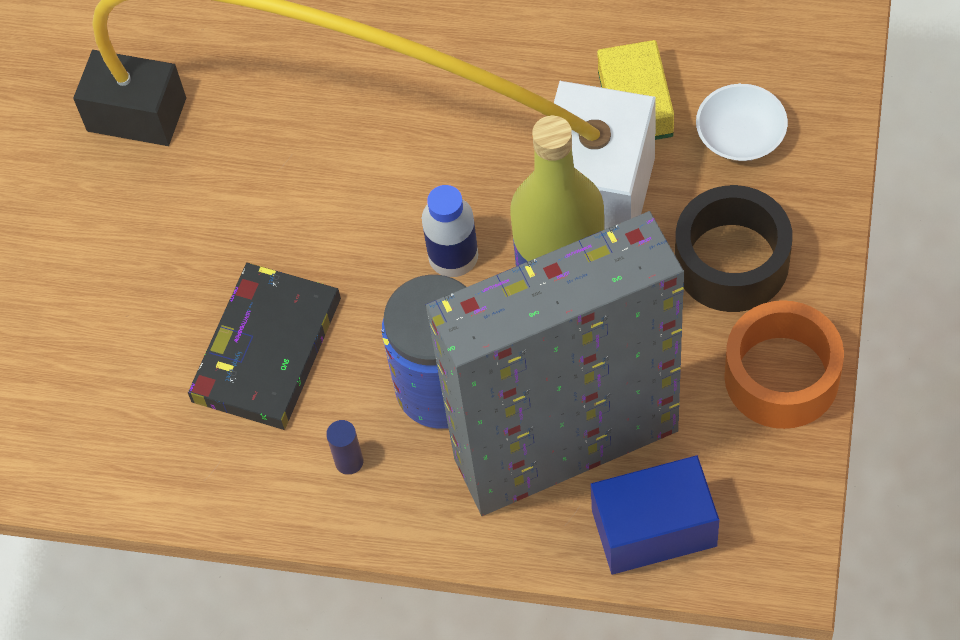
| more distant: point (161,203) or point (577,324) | Point (161,203) |
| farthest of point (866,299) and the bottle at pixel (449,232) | Point (866,299) |
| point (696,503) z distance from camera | 1.77 meters |
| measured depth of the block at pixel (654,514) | 1.77 meters |
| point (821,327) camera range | 1.86 meters |
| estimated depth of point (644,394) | 1.78 meters |
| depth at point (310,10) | 1.74 meters |
